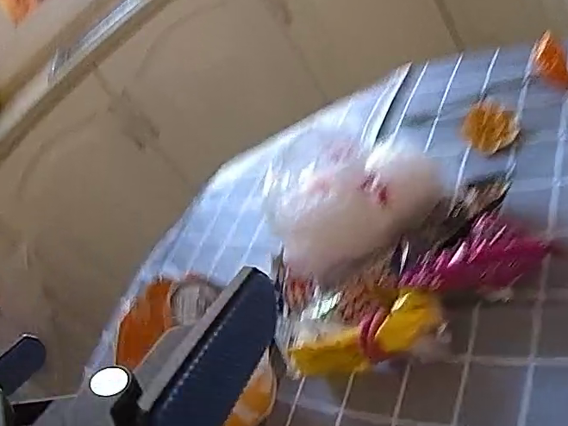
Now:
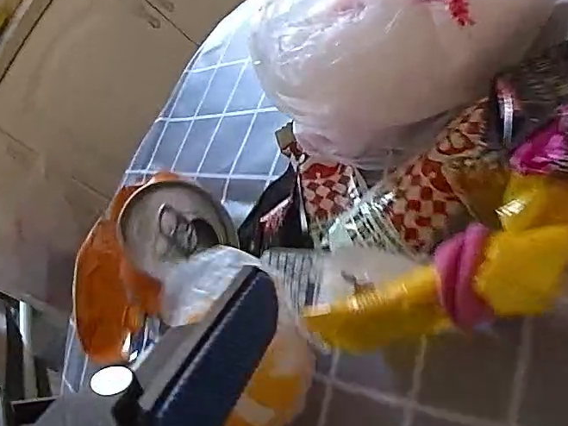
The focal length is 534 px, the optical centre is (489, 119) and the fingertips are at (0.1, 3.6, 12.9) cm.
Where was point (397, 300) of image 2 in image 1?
[337, 343]
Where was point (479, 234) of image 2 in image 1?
[382, 313]
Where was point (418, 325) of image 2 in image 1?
[348, 358]
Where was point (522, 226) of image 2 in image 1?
[403, 309]
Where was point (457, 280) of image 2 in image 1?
[368, 334]
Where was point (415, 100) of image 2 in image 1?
[356, 245]
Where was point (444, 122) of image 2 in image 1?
[371, 258]
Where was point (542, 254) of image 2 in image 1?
[410, 322]
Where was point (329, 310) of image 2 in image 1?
[302, 347]
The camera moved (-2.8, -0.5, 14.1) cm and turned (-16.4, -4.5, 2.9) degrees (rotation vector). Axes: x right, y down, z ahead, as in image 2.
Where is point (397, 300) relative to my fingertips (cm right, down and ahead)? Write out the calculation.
Match in image 1: (337, 343)
Lens distortion: too large to triangulate
Depth by eye ≈ 12.7 cm
Right of the camera ≈ -2.3 cm
Down from the camera ≈ 4.5 cm
Offset = (right, down, depth) − fingertips = (-2.3, 4.5, 12.7) − (0.1, 3.6, 12.9) = (-2.4, 0.9, -0.2) cm
Between the fingers? maybe
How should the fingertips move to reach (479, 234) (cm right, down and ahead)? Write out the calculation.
Match in image 1: (382, 313)
Lens distortion: too large to triangulate
Depth by eye ≈ 13.0 cm
Right of the camera = (x − centre x) × depth / focal length = (479 − 489) × 13.0 / 534 = -0.2 cm
Down from the camera = (y − centre y) × depth / focal length = (234 − 119) × 13.0 / 534 = 2.8 cm
Offset = (right, down, depth) − fingertips = (-0.2, 2.8, 13.0) − (0.1, 3.6, 12.9) = (-0.3, -0.8, 0.1) cm
Between the fingers? yes
